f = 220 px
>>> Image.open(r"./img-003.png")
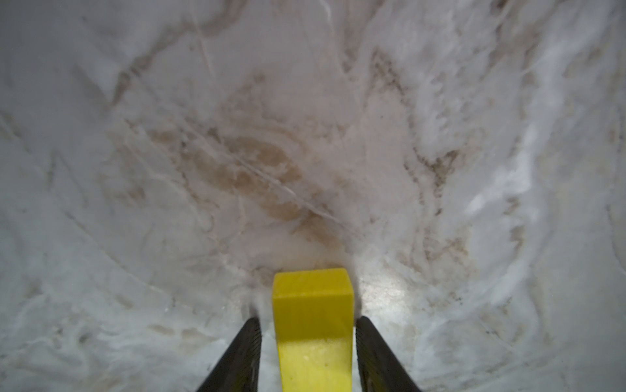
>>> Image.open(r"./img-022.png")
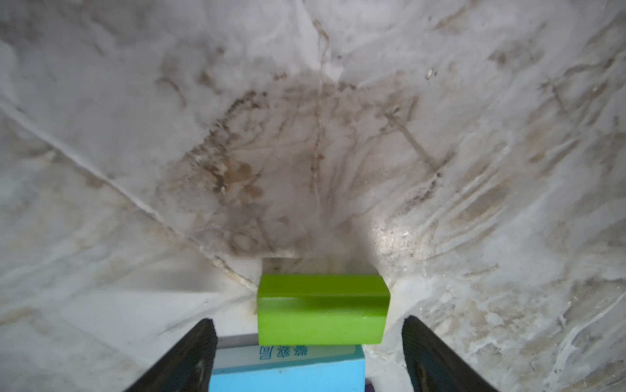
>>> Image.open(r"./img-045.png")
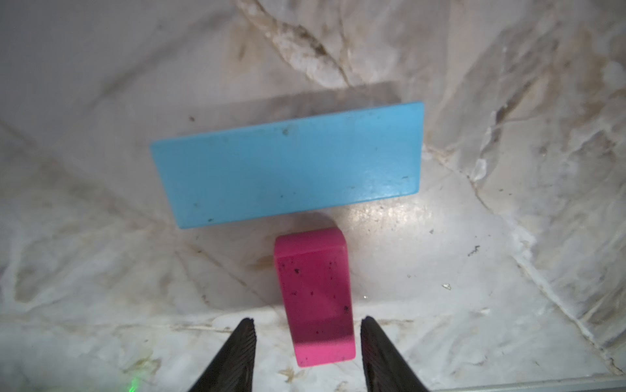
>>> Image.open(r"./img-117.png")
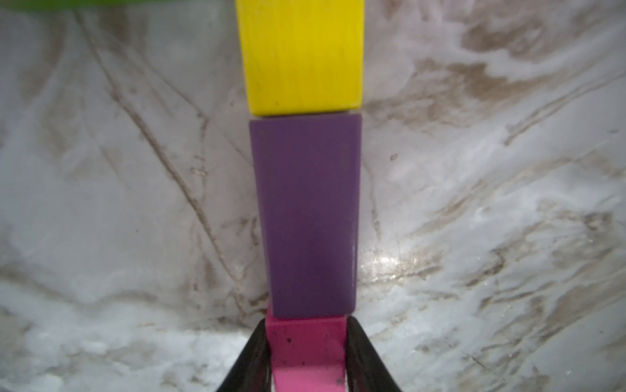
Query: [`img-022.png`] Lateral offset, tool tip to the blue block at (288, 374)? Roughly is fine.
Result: 1 cm left
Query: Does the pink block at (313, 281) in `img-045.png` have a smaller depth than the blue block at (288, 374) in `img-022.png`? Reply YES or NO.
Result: YES
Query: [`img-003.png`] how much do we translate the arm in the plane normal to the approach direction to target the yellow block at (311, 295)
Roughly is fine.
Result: 0 cm right; 3 cm up
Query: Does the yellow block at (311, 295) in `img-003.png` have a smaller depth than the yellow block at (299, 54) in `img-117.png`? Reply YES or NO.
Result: NO
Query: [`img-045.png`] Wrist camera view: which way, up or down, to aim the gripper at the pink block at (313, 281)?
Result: up
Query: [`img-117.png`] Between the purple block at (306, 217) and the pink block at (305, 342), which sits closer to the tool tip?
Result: the pink block
